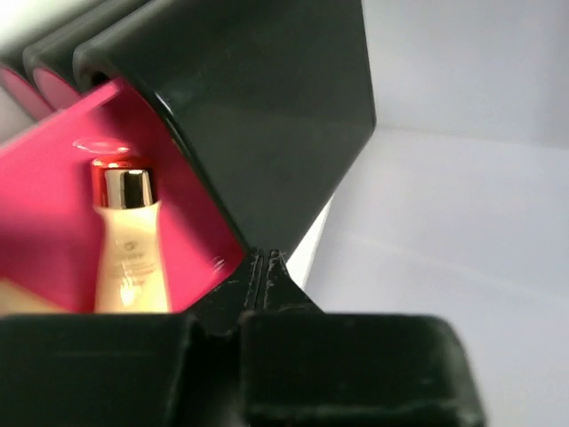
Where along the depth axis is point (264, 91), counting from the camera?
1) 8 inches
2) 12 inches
1
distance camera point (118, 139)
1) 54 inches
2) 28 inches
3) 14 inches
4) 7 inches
4
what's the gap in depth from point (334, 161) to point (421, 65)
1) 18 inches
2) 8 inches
2
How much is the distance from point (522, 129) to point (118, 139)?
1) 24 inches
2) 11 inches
1
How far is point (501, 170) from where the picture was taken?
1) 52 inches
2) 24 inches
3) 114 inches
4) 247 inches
2
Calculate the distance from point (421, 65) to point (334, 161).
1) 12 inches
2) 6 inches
1
